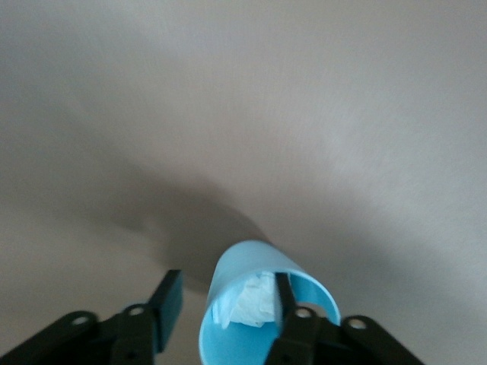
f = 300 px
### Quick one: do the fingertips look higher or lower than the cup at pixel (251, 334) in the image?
higher

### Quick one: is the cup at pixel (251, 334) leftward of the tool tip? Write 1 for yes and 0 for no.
0

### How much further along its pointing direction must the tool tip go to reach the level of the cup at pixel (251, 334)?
approximately 2.8 centimetres

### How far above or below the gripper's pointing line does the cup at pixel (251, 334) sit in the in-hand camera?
4.0 centimetres down

